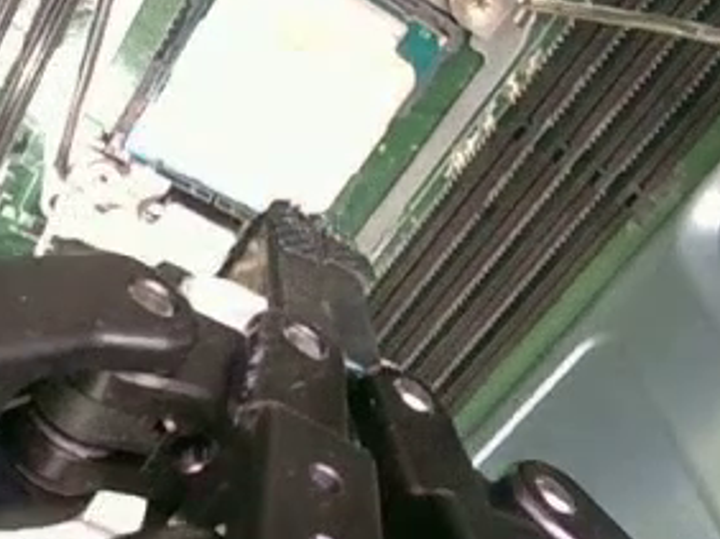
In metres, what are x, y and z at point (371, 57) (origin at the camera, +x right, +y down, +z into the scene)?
(0.002, -0.041, 0.203)

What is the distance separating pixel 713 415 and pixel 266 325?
113mm

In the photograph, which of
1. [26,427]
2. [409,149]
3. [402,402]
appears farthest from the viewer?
[409,149]

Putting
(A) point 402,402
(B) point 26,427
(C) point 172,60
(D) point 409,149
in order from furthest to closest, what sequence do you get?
(D) point 409,149 → (C) point 172,60 → (A) point 402,402 → (B) point 26,427

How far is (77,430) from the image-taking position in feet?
0.341

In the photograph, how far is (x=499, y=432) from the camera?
257 millimetres

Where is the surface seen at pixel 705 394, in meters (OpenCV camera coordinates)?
(0.066, 0.025, 0.205)

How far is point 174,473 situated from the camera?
0.359 feet

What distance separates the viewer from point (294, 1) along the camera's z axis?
0.195 metres

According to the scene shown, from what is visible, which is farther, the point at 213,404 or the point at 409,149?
the point at 409,149

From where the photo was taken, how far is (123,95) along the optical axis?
0.678 ft

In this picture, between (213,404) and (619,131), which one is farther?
(619,131)

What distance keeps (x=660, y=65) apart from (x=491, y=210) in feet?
0.145

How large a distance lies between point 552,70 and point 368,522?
14.6 cm

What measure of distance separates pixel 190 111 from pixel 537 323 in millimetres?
98

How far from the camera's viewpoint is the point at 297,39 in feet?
0.651

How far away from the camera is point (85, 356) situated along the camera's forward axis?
9.9 centimetres

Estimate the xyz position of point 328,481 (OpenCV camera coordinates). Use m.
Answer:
(-0.003, 0.019, 0.093)

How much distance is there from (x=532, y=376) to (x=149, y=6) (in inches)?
4.95

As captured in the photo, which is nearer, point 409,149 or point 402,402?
point 402,402

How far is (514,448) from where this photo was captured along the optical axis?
25.1 cm

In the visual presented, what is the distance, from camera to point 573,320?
0.247 meters
